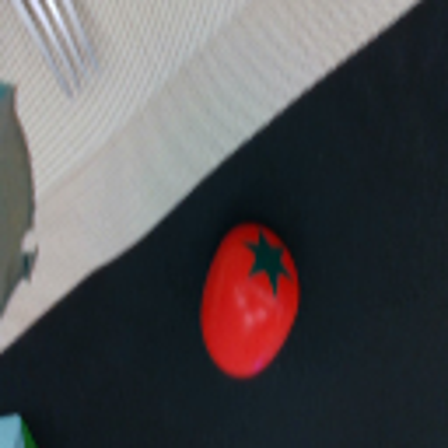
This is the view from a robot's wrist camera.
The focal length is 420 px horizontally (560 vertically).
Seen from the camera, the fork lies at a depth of 170 mm.
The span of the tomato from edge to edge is 48 mm.
